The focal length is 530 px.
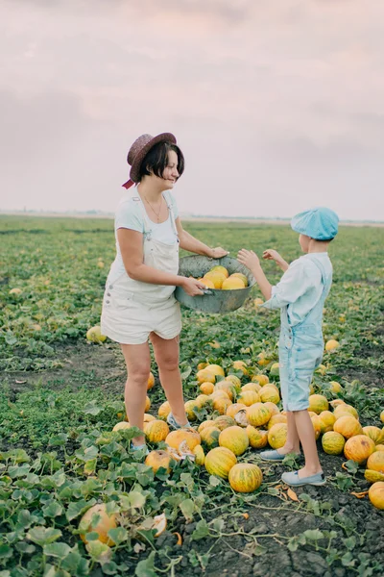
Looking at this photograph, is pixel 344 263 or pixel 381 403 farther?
pixel 344 263

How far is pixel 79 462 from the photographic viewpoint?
346 cm

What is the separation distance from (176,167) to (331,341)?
11.7 ft

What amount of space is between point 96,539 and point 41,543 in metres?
0.26

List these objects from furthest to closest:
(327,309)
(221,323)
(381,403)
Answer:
(327,309), (221,323), (381,403)

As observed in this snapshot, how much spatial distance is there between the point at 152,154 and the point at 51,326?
423cm

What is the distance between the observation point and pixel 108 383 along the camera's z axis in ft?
17.1

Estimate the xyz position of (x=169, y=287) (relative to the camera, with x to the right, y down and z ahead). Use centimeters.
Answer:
(-16, -1, 369)

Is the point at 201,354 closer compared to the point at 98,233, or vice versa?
the point at 201,354

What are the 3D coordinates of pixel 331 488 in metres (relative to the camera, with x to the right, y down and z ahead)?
(0.89, 1.27, 3.36)

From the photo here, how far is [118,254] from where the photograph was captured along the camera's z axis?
3.60 m

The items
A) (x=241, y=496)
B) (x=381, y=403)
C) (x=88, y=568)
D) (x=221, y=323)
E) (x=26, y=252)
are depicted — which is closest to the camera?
(x=88, y=568)

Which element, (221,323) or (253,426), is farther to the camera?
(221,323)

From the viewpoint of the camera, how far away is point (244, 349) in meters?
5.90

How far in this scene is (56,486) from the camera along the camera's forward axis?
304 cm

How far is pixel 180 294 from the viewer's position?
369 cm

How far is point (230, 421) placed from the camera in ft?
13.0

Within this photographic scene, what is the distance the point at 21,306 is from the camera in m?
8.10

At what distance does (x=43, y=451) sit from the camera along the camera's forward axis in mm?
3814

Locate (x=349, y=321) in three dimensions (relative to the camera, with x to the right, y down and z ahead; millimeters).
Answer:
(2336, 490, 7809)

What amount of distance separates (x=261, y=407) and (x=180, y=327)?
89cm

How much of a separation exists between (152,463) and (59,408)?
1.38 m

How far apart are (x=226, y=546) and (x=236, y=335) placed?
12.9 ft
